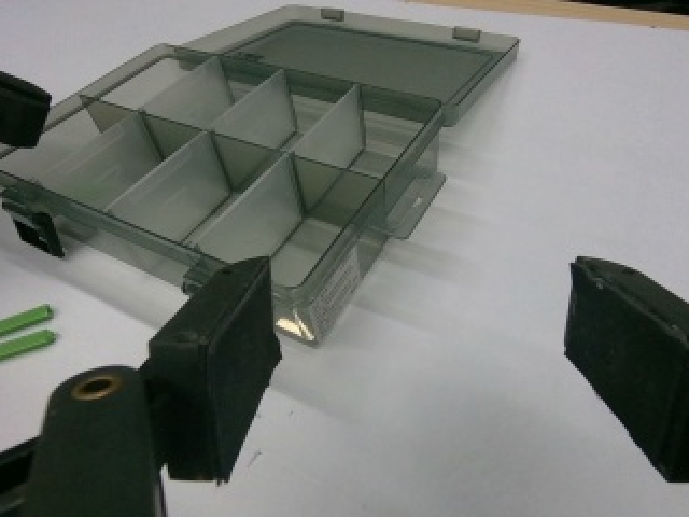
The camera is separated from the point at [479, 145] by 26.5 centimetres.
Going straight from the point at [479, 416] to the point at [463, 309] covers 4.7 centimetres.
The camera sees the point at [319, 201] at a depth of 22.5 centimetres.
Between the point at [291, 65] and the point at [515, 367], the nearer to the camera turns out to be the point at [515, 367].
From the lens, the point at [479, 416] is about 16.4 centimetres away.
